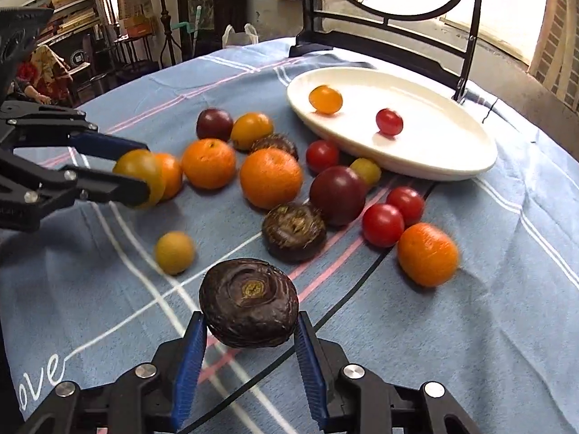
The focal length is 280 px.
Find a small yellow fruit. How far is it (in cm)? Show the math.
Pixel: (172, 250)
Edges: (159, 267), (189, 237)
Size in the image = √((189 − 159)² + (267 − 237)²) = 42 px
Physical size ≈ 2.6 cm
Depth = focal length × physical size / size in the image = 280 × 2.6 / 42 = 17.3 cm
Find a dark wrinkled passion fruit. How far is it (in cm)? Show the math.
Pixel: (248, 300)
Edges: (199, 303), (298, 303)
Size in the image = 298 − 199 = 99 px
Physical size ≈ 4.2 cm
Depth = focal length × physical size / size in the image = 280 × 4.2 / 99 = 11.9 cm
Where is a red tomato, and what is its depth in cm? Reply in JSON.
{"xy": [383, 223], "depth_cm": 16.4}
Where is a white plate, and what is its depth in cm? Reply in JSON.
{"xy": [440, 142], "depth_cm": 25.0}
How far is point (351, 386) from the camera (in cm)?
6.9
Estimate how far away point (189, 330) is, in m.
0.102
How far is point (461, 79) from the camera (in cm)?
29.5
